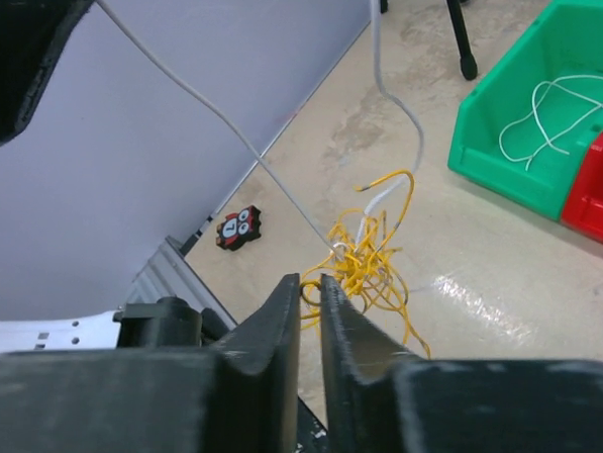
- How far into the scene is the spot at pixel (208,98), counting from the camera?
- 62.3 cm.
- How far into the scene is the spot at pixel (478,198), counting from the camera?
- 40.2 cm.
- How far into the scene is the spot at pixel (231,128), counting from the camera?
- 66.0 cm.
